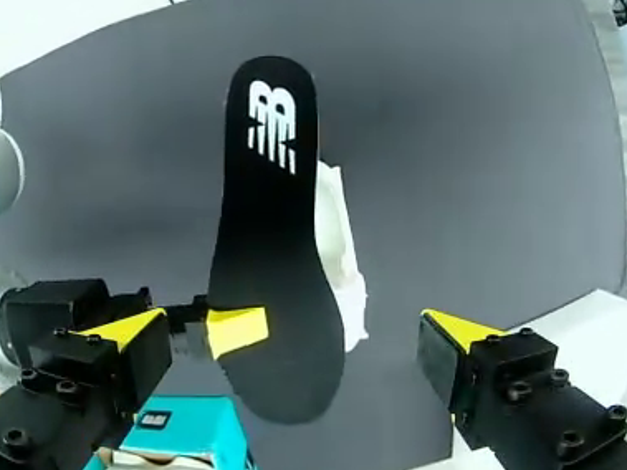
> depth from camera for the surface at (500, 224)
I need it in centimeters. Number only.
53.9
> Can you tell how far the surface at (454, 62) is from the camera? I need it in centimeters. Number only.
49.1
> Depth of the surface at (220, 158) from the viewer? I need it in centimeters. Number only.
50.6
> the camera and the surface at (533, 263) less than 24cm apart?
no
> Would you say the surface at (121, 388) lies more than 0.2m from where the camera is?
no
